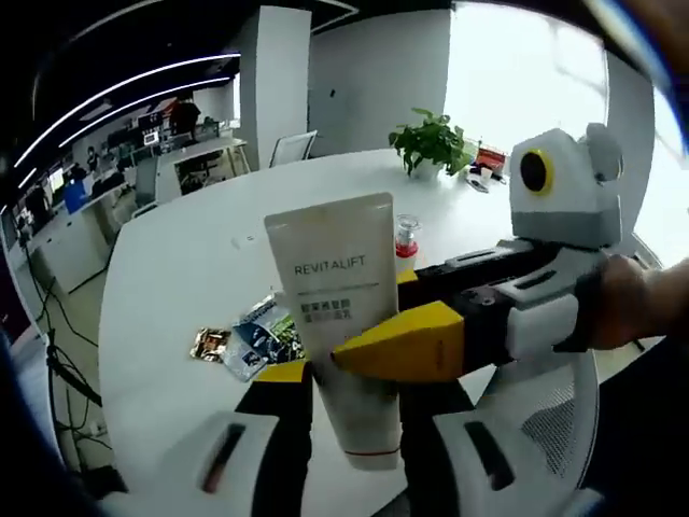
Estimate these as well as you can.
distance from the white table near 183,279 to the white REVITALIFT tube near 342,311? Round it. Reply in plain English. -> Close to 51cm.
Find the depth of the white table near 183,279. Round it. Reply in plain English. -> Looks like 42cm.
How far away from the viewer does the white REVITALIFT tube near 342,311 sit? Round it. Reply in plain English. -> Depth: 9cm.
